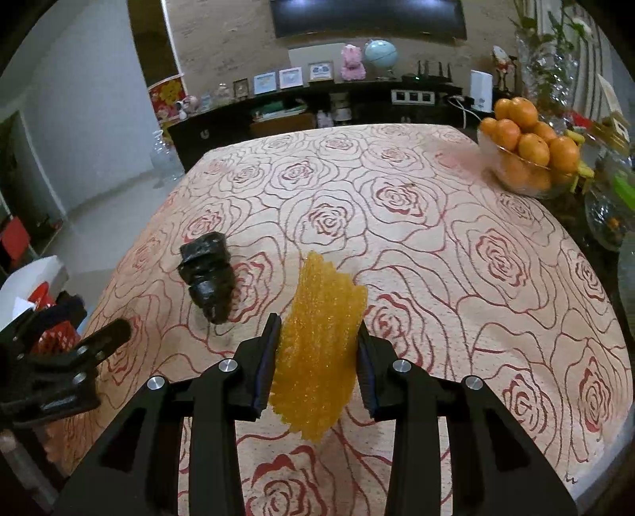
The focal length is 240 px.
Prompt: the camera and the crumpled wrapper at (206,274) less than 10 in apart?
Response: Yes.

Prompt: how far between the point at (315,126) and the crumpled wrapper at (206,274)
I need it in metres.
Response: approx 1.32 m

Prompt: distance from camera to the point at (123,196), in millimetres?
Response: The point at (123,196) sits about 1744 mm away.

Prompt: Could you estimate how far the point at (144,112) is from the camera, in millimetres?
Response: Approximately 1375 mm.

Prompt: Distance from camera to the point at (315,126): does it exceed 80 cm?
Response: Yes.

